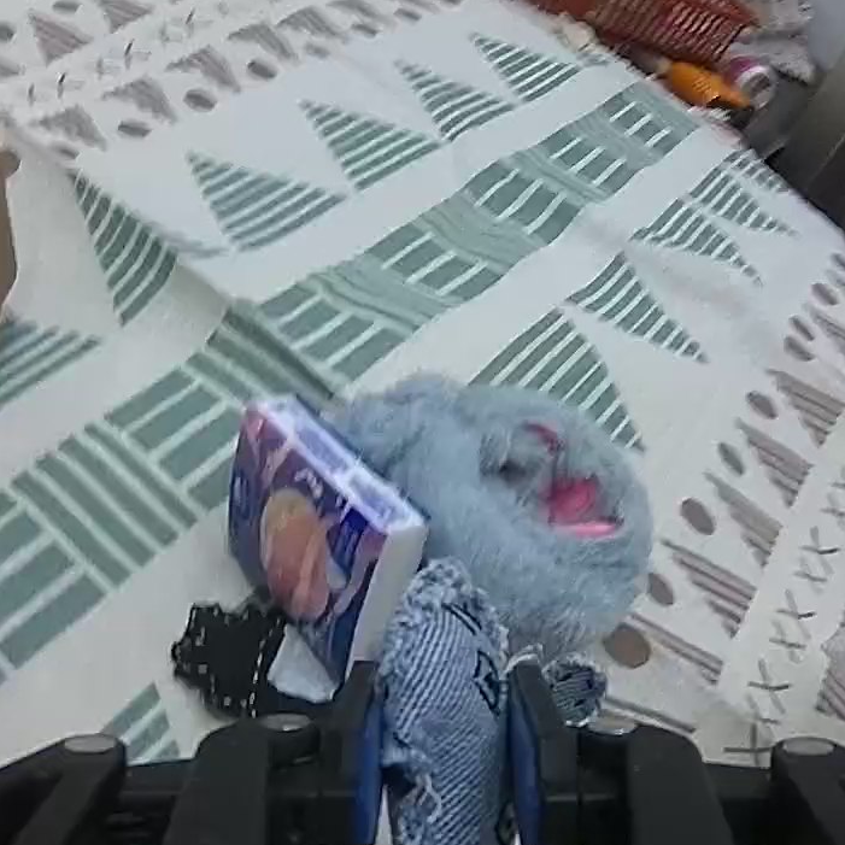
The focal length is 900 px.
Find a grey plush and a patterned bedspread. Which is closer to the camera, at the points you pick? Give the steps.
Grey plush: pixel (463, 453), depth ≈ 25.7 cm
Patterned bedspread: pixel (303, 159), depth ≈ 43.3 cm
Depths: 25.7 < 43.3
Closer: grey plush
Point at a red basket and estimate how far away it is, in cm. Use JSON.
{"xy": [685, 23], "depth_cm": 65.2}
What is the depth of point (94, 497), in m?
0.284
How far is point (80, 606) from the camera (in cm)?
26.0
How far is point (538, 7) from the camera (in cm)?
64.3
